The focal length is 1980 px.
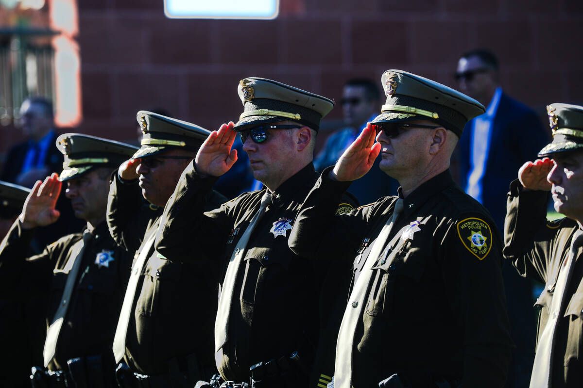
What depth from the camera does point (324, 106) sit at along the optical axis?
8953 millimetres

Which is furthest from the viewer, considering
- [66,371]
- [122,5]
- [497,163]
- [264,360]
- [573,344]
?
[122,5]

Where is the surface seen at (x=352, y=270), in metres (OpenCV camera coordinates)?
(0.24, 0.30, 7.80)

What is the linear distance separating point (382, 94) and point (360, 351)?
11.9 metres

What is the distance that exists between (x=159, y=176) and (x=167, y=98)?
8.17m

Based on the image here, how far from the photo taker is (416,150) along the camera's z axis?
748 cm

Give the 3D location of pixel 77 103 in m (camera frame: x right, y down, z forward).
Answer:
(-2.00, -0.85, 18.48)

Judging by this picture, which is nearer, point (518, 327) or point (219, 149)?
point (219, 149)

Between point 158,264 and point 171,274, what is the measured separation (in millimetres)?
157

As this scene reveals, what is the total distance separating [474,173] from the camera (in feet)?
44.0

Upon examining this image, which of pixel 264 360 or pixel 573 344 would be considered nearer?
pixel 573 344

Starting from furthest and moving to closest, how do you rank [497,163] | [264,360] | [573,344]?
[497,163] > [264,360] > [573,344]

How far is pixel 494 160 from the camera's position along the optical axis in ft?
42.7

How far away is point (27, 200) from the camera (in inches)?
462

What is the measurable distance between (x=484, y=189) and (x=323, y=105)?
14.0ft

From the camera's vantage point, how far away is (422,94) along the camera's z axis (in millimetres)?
7551

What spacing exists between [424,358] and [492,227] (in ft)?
1.78

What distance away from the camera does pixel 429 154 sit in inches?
295

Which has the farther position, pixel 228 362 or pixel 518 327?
pixel 518 327

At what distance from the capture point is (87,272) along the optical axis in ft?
37.0

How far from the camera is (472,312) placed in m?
6.84

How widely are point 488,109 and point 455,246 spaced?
6694 mm

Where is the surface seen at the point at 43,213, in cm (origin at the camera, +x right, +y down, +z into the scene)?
(-146, 12, 1170)
